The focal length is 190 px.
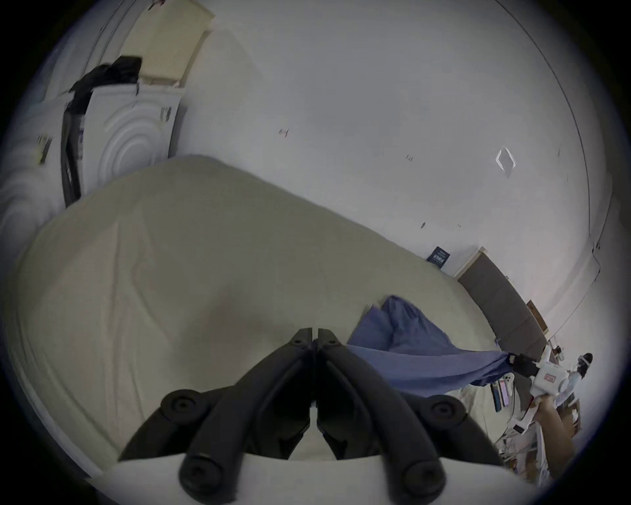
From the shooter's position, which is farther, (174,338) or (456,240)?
(456,240)

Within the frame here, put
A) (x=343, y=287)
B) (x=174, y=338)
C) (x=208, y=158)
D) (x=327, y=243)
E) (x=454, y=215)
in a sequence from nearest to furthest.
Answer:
(x=174, y=338) → (x=343, y=287) → (x=327, y=243) → (x=208, y=158) → (x=454, y=215)

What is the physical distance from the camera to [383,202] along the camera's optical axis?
3.205 feet

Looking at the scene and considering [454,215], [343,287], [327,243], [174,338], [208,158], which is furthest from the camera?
[454,215]

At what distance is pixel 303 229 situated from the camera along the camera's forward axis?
2.084 feet

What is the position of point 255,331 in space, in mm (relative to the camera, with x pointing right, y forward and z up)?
(-102, 290, -134)

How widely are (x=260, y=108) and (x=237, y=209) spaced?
1.953ft

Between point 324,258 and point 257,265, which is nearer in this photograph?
point 257,265

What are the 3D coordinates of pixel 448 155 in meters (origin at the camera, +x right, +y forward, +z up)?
(0.744, 0.774, 0.550)

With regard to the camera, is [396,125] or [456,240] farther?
[456,240]

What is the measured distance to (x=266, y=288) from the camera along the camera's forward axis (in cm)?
37.2

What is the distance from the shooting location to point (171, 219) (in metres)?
0.369

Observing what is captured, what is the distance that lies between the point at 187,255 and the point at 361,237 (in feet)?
2.336

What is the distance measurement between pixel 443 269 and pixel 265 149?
1.483 m

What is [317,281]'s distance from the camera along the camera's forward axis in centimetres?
46.3

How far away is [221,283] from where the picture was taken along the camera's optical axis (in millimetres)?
327

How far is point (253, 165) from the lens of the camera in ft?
2.884

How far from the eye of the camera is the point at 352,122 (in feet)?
2.432

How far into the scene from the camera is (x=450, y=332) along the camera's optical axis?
58.0cm

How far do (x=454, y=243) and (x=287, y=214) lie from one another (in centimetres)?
119.1

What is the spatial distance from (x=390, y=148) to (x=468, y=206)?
26.89 inches

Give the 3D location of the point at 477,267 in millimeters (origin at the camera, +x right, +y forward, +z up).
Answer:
(1204, 1043, -105)

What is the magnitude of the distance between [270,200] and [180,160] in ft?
1.563
